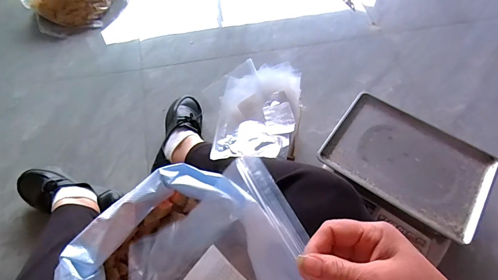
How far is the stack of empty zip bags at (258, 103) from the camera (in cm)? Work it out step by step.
Edge pixels: (250, 58), (250, 156)
Physical size ≈ 21.1 cm
Size in pixels = 156 - 58 = 98 px
Focal length ≈ 330 px
Depth = focal length · physical size / size in pixels = 330 · 21.1 / 98 = 71.1 cm
